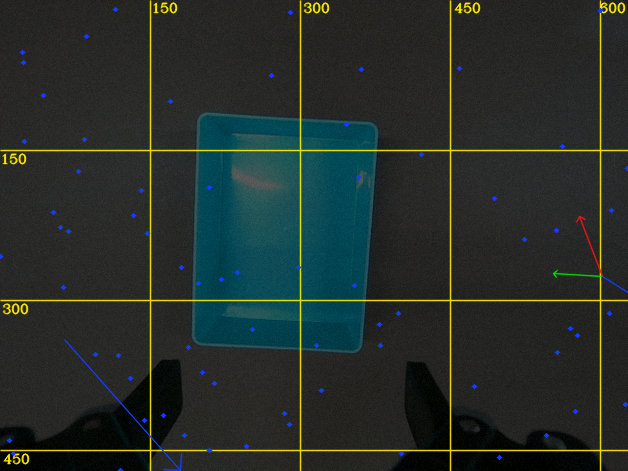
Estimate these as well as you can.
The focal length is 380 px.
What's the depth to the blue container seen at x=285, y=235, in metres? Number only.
0.621
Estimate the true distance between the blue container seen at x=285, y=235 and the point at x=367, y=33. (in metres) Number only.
0.342
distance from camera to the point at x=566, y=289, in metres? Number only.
0.641
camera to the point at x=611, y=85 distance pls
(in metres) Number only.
0.606
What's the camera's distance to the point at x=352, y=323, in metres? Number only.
0.590
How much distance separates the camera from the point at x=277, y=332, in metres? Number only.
0.585
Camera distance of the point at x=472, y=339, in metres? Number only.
0.646
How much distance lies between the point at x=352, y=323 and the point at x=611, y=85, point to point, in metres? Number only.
0.563
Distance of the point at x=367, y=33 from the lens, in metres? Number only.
0.588
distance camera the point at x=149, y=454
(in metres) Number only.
0.123
